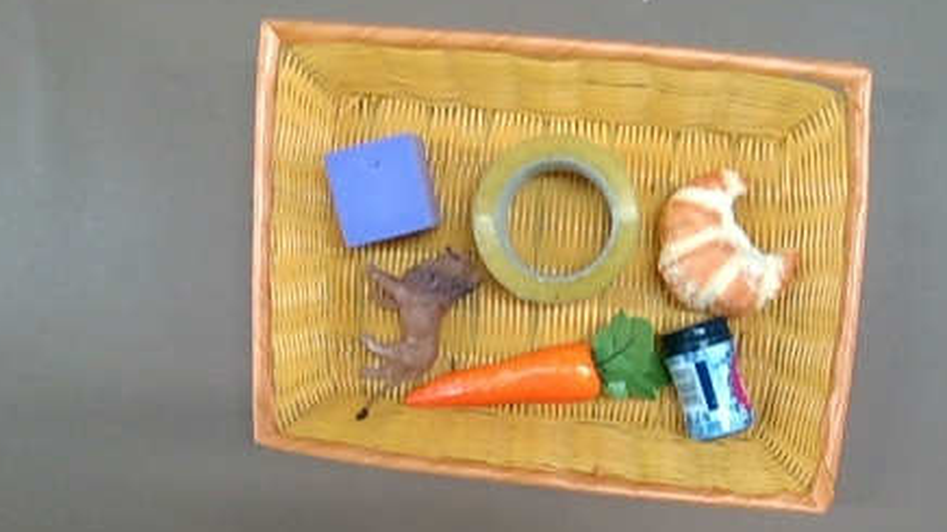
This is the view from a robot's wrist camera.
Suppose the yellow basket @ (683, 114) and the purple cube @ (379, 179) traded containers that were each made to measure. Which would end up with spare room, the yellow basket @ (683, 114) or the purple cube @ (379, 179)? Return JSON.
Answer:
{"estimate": "the purple cube"}
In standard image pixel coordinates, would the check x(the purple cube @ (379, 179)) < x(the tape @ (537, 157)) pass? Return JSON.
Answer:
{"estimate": "yes"}
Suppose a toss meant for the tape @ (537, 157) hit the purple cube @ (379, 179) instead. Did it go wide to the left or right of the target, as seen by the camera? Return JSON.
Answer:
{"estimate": "left"}
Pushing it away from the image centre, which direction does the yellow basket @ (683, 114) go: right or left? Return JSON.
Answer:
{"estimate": "right"}
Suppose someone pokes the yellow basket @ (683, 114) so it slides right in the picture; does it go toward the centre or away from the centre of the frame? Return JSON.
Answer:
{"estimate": "away from the centre"}
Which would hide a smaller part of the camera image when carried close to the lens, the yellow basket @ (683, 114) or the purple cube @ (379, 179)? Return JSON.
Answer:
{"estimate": "the purple cube"}
